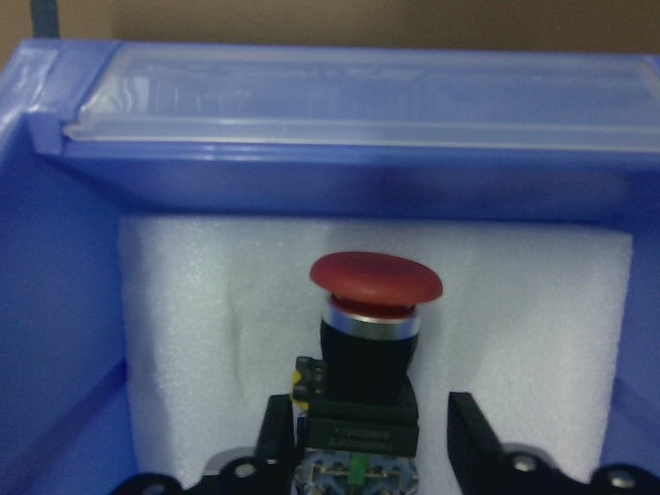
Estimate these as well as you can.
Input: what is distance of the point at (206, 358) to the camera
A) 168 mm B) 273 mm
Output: A
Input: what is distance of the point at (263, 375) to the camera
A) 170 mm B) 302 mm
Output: A
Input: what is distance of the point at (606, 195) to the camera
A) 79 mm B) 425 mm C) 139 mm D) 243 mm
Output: C
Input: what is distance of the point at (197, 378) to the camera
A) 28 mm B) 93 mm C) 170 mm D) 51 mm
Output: C
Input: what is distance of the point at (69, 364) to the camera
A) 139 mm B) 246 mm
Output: A
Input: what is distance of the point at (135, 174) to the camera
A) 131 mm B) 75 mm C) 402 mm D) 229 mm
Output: A
